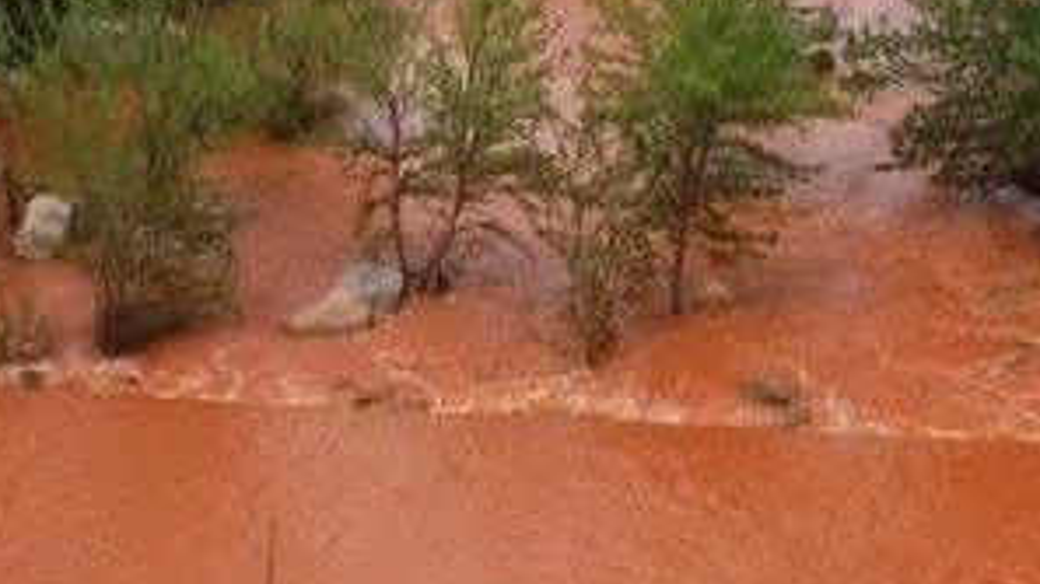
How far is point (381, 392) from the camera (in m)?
6.758
